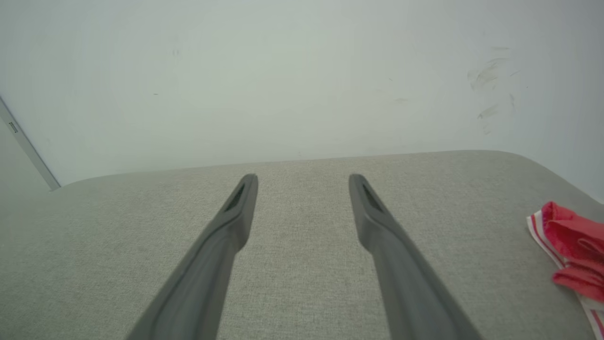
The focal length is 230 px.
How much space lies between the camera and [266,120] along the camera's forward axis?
0.620 metres

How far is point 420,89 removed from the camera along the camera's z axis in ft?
1.771

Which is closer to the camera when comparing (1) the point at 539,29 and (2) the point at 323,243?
(2) the point at 323,243

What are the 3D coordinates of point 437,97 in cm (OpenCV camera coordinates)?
(32.5, -16.5, 54.2)

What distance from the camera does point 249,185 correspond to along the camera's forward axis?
97mm

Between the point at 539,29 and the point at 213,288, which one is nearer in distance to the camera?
the point at 213,288

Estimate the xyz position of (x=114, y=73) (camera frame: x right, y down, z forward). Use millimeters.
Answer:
(-510, -256, 620)

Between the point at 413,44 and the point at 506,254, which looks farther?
the point at 413,44

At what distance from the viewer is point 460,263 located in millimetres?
223

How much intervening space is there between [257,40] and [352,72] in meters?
0.234

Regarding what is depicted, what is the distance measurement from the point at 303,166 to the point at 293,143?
0.649ft

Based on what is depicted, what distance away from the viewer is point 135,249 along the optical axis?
29.7cm

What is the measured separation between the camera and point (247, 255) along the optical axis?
10.32 inches

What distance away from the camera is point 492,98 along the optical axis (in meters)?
0.526

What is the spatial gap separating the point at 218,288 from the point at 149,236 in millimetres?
319

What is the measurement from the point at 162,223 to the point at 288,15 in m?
0.486

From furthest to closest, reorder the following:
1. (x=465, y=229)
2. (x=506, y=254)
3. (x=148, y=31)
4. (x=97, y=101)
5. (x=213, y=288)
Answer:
(x=97, y=101) > (x=148, y=31) > (x=465, y=229) > (x=506, y=254) > (x=213, y=288)

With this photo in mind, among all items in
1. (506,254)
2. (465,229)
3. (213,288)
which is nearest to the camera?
(213,288)

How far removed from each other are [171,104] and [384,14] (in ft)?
1.885

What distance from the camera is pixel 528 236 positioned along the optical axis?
9.45 inches

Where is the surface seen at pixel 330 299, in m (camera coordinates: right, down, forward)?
(0.027, 0.120, 0.207)

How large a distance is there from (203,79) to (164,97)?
0.132m

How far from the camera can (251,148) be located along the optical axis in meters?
0.664
